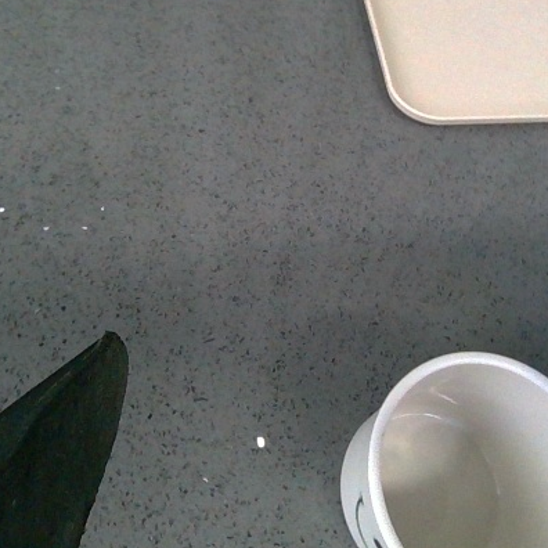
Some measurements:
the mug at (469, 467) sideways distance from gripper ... Right 0.079 m.
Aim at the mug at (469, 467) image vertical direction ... Down.
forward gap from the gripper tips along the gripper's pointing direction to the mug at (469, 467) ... 0.104 m.
